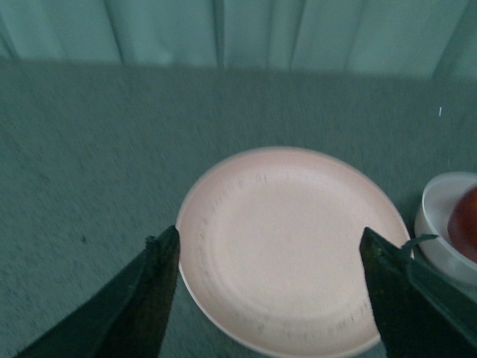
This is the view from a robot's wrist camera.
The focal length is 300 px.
If a perception system reported the apple's side relative to the gripper in the camera view with left and right swapped by a bug, which side would it report, right or left?
=> left
From the camera's point of view, which way should the gripper move to get away from the apple, left or right?
=> left
